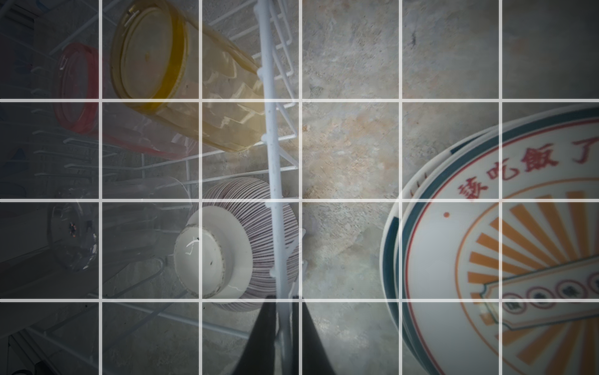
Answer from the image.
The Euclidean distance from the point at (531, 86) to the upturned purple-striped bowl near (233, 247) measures 214 mm.
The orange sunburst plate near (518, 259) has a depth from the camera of 119 mm.
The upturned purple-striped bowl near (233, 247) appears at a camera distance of 139 mm.
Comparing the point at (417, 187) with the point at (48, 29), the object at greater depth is the point at (48, 29).
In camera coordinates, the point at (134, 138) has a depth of 192 mm.
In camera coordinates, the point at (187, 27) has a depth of 114 mm.
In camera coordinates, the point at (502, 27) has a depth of 140 mm.
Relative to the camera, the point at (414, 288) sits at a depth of 135 mm.
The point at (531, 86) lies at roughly 133 mm from the camera.
